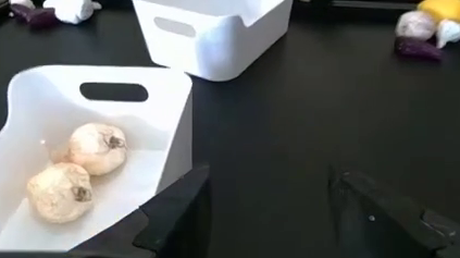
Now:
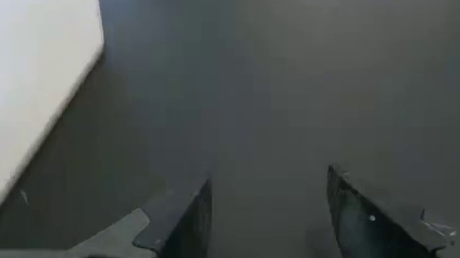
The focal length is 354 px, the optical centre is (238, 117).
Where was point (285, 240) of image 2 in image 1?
out of view
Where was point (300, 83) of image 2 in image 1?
[319, 183]
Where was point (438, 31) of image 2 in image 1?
[405, 135]
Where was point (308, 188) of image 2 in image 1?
[332, 254]
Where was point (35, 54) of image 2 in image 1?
hidden
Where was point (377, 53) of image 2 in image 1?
[366, 157]
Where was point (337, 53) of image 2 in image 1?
[340, 159]
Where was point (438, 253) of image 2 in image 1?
on the gripper
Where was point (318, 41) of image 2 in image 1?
[326, 150]
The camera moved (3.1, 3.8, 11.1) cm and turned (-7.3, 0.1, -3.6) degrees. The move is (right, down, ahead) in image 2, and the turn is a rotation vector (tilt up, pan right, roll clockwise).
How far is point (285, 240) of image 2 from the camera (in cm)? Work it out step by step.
In image 1: out of view, so can't triangulate
Depth by eye ~ 11.9 cm
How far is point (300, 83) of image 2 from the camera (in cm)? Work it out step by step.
In image 1: (319, 183)
Lens distortion: small
Without the rotation = (319, 183) rotated by (7.3, -0.1, 3.6) degrees = (314, 142)
Disparity in y = 142 - 83 = 59 px
Pixels from centre = 142 - 117 = 25 px
Depth = (focal length * move down - pixels from centre * move ahead) / disparity = (354 * 3.8 - 25 * 11.1) / 59 = (1345.2 - 277.5) / 59 = 1067.7 / 59 = 18.1 cm
